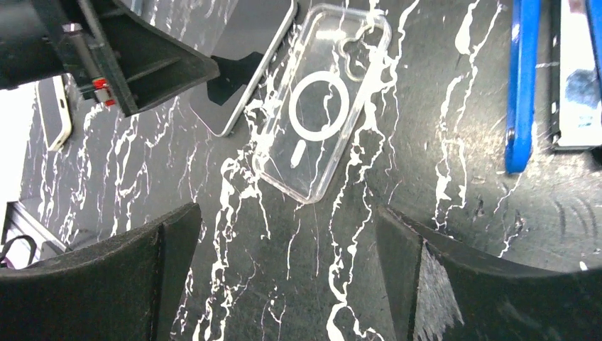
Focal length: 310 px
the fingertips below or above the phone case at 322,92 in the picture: below
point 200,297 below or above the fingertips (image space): below
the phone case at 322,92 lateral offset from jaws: right: 2.7 cm
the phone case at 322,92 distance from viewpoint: 25.3 cm
